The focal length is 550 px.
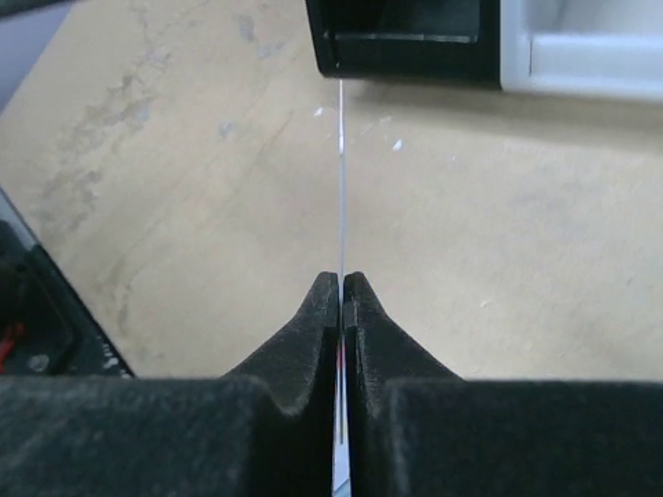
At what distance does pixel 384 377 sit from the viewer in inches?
3.11

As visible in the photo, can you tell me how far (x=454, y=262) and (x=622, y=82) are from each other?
119mm

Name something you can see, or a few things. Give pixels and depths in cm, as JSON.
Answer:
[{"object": "card", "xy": [342, 184], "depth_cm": 33.8}]

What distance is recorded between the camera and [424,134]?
0.33 meters

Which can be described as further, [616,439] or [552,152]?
[552,152]

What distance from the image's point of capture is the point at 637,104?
26.7cm

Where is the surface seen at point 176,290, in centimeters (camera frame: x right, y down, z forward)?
(-11.1, 3.0, 39.4)

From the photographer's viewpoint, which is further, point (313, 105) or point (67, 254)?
point (67, 254)

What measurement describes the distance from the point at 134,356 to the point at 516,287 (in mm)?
272

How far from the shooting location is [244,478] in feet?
0.11

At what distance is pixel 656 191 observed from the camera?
25.2 centimetres

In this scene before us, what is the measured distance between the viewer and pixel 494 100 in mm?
309

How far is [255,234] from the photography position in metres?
0.37

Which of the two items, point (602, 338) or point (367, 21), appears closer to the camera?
point (602, 338)

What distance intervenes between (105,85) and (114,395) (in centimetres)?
55.6

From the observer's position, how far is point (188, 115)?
0.44 meters

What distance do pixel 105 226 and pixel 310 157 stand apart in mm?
202

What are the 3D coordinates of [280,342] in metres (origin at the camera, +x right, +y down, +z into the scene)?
(-0.009, 0.016, 0.095)
